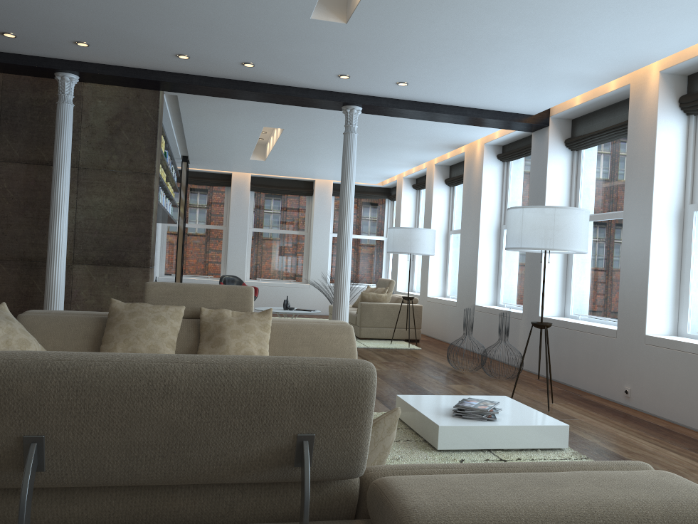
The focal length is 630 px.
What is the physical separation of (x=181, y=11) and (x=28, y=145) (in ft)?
8.97

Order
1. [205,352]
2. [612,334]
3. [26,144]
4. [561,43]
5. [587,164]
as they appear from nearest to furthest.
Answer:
[205,352], [561,43], [612,334], [26,144], [587,164]

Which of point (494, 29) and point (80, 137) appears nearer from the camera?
point (494, 29)

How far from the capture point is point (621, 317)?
5866 mm

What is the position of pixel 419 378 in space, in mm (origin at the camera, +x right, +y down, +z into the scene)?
(740, 1221, 6614)

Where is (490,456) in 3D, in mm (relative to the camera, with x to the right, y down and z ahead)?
(871, 1192, 3869)

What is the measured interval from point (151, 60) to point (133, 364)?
551 cm

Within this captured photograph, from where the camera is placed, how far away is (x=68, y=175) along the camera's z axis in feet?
20.9

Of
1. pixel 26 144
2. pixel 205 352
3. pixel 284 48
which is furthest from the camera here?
pixel 26 144

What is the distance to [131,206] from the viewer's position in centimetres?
674

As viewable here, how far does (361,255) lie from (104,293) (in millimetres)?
8445

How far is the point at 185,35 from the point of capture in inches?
209

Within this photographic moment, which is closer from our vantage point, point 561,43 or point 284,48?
point 561,43

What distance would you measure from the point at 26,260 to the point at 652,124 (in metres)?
6.21

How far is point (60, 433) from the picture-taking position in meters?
1.16

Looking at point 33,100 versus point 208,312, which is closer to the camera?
point 208,312

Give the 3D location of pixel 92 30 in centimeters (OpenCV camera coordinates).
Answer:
(-216, -195, 533)

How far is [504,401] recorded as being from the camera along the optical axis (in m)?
4.74

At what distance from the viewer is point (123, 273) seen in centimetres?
673

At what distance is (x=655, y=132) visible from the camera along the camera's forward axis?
556 cm

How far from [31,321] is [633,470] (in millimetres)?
3983

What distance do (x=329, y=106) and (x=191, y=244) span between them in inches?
300

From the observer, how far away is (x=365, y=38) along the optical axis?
5.16 metres
